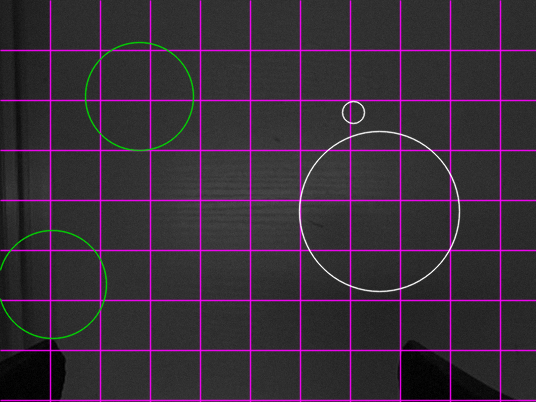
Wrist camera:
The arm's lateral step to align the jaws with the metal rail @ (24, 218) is 0.150m to the left.
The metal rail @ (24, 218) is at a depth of 0.394m.
